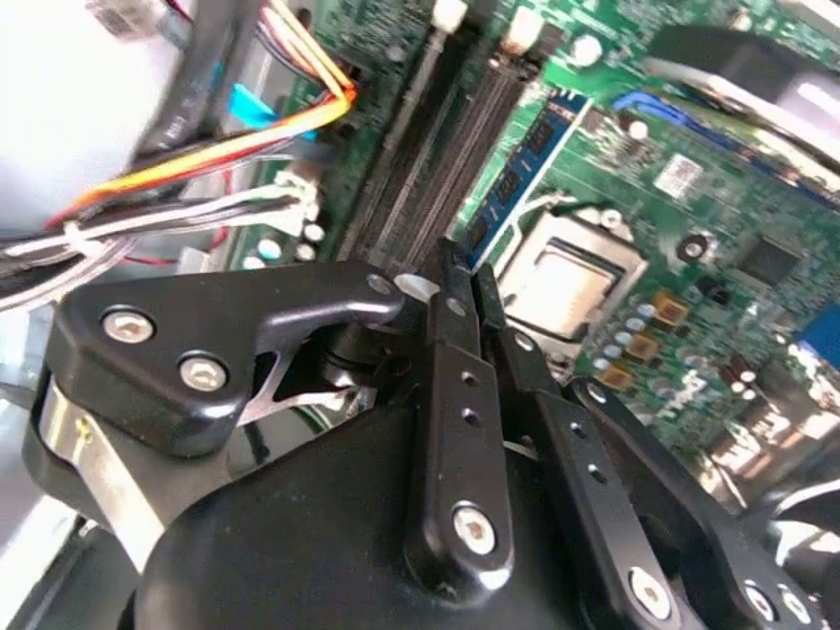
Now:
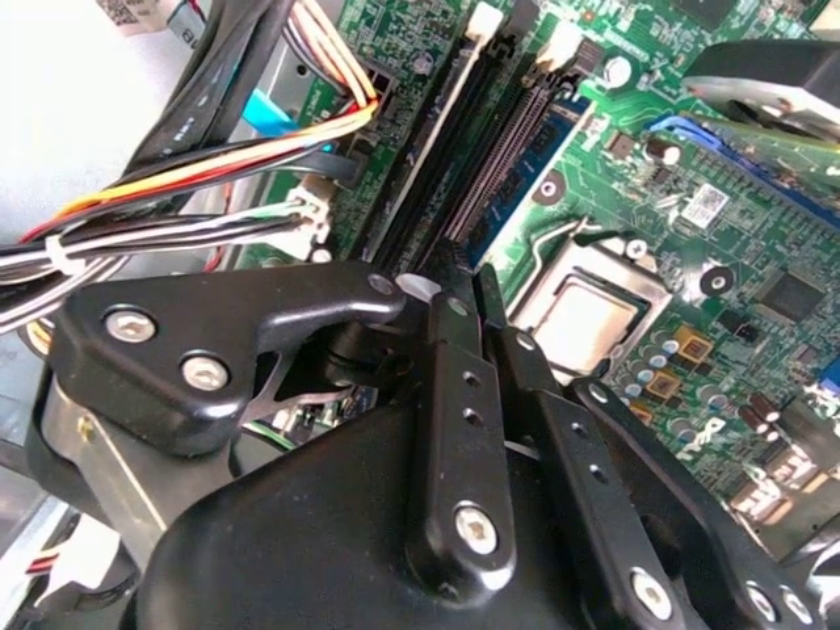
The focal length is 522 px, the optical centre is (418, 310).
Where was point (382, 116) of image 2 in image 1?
[362, 101]
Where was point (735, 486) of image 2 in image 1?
[716, 441]
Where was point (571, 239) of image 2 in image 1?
[548, 211]
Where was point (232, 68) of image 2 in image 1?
[215, 67]
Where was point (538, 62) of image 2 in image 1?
[503, 46]
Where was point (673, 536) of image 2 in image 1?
on the gripper
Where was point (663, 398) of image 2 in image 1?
[643, 359]
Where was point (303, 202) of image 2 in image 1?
[293, 184]
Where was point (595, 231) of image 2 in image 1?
[571, 203]
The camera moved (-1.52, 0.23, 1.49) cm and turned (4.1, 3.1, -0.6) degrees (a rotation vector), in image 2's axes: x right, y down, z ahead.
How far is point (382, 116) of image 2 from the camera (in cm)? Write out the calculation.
Same point in image 1: (362, 101)
Lens distortion: small
Corrected for the turn = (362, 101) rotated by (-4.1, -3.1, 0.6) degrees = (337, 141)
Disparity in x = 337 - 382 = -45 px
Pixels from centre = 337 - 418 = -81 px
Depth = (focal length * move right - pixels from centre * move ahead) / disparity = (522 * (-1.52) - (-81) * 1.49) / (-45) = (-793.44 - (-120.69)) / (-45) = -672.75 / (-45) = 14.9 cm
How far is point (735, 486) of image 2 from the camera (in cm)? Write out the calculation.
Same point in image 1: (716, 441)
Lens distortion: small
Corrected for the turn = (716, 441) rotated by (-4.1, -3.1, 0.6) degrees = (684, 480)
Disparity in x = 684 - 735 = -51 px
Pixels from centre = 684 - 418 = 266 px
Depth = (focal length * move right - pixels from centre * move ahead) / disparity = (522 * (-1.52) - 266 * 1.49) / (-51) = (-793.44 - 396.34) / (-51) = -1189.78 / (-51) = 23.3 cm
